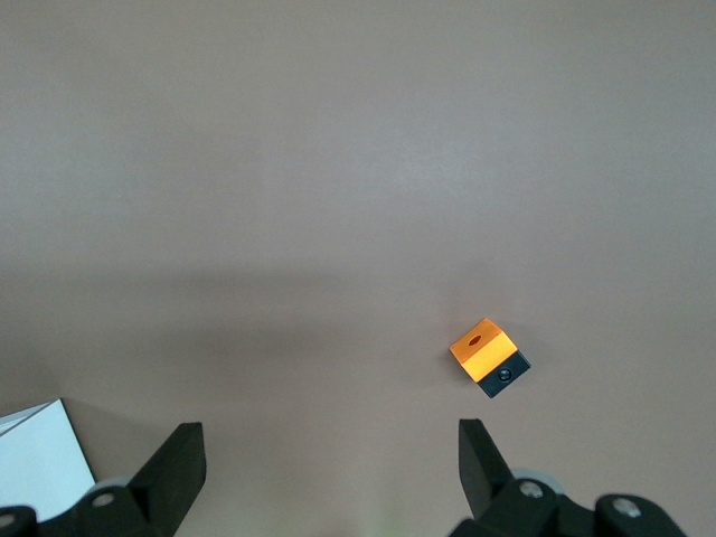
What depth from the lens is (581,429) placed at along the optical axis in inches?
26.28

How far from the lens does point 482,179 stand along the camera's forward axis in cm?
61.2

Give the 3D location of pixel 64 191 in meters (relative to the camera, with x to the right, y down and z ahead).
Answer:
(-0.417, -0.110, 0.604)

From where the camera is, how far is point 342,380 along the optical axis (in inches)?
25.60

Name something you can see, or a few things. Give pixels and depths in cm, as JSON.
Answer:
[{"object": "orange block", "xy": [482, 347], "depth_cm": 57.8}]

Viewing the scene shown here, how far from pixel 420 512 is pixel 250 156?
60.6 cm

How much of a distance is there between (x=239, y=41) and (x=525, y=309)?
0.550 m

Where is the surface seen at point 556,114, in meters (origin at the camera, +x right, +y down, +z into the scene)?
(0.273, -0.217, 0.600)

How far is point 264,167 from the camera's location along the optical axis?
60.4 cm

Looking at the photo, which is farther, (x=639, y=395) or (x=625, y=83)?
(x=639, y=395)

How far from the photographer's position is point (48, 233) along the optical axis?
2.004ft

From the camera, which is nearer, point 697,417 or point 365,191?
point 365,191

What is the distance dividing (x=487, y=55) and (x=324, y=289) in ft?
1.293

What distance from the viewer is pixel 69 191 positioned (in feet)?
1.981

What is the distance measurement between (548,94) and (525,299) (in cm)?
29.0

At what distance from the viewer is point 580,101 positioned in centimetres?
59.8

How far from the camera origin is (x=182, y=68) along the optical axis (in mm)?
583
